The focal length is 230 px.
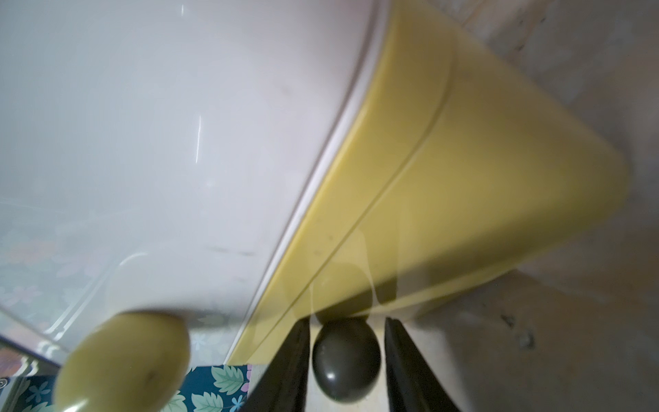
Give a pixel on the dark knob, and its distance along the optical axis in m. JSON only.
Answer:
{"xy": [347, 359], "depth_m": 0.080}

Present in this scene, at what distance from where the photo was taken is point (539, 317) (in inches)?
2.75

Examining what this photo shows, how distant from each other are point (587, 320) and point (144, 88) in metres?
0.105

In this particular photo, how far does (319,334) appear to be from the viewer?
89 mm

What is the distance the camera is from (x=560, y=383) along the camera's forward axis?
6.3cm

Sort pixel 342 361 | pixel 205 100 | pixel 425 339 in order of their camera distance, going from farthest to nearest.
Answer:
1. pixel 425 339
2. pixel 342 361
3. pixel 205 100

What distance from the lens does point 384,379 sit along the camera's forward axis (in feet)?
0.395

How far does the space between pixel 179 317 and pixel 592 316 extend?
118 mm

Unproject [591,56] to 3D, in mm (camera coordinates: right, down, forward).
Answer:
(78, -42, 71)

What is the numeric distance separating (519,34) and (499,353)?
0.378 ft

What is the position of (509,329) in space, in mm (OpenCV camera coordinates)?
(56, 39, 76)

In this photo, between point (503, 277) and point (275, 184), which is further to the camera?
point (503, 277)

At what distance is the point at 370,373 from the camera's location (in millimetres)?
80

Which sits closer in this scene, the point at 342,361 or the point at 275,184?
the point at 275,184

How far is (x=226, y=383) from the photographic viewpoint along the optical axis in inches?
21.61

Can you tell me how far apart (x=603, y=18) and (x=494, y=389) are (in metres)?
0.115

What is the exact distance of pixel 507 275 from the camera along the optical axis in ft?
0.261

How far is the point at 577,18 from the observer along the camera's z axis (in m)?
0.077
